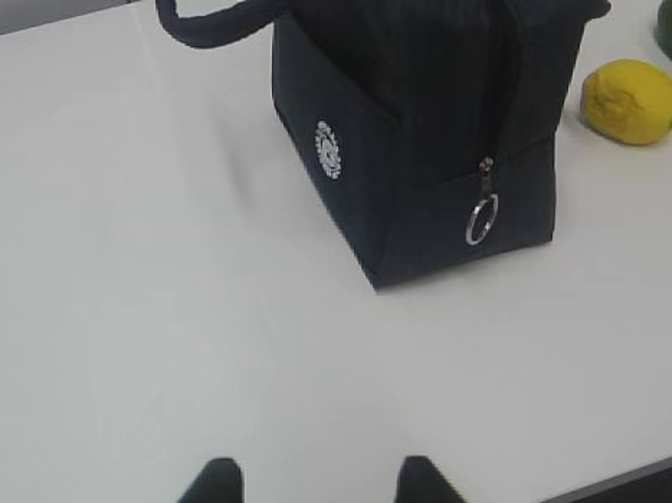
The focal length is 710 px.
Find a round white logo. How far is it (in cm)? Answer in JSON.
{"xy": [327, 147], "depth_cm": 43.7}
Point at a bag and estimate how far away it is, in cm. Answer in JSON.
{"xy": [420, 107], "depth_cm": 35.1}
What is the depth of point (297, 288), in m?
0.457
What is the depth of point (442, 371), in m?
0.410
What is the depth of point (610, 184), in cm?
49.0
